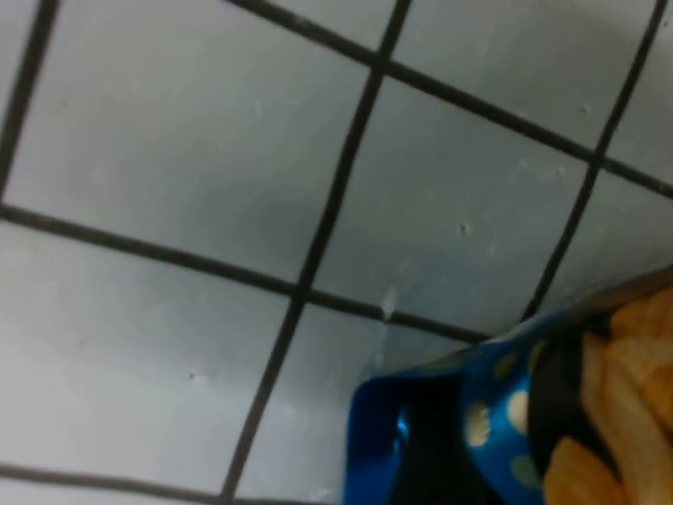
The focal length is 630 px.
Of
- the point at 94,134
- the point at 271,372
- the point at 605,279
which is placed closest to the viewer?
the point at 94,134

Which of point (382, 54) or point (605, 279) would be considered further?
point (605, 279)

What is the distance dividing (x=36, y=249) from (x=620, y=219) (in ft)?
0.383

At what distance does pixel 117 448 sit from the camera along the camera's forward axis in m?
0.114

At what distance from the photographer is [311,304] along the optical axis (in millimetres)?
121

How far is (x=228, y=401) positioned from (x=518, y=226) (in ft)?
0.224

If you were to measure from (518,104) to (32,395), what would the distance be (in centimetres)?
10.2

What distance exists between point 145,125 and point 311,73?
0.095 feet

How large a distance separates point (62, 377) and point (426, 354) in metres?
0.069

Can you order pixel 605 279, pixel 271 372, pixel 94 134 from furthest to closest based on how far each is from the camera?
1. pixel 605 279
2. pixel 271 372
3. pixel 94 134

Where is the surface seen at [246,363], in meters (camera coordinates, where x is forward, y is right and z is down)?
(0.117, -0.016, 0.019)

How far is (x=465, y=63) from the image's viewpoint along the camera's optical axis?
11.8 centimetres

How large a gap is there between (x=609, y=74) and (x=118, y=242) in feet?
0.327

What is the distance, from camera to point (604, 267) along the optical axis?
0.142 metres

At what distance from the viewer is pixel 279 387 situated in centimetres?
12.1

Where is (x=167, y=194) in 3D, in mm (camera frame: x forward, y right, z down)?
(106, -27, -11)

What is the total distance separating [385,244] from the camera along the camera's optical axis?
0.401ft

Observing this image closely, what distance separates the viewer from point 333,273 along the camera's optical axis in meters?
0.120

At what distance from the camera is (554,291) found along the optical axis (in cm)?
13.9

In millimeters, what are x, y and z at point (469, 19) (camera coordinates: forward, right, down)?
(116, 25, -44)

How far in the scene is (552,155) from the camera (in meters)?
0.130

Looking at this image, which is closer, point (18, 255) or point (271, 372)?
point (18, 255)

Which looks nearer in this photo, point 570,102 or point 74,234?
point 74,234
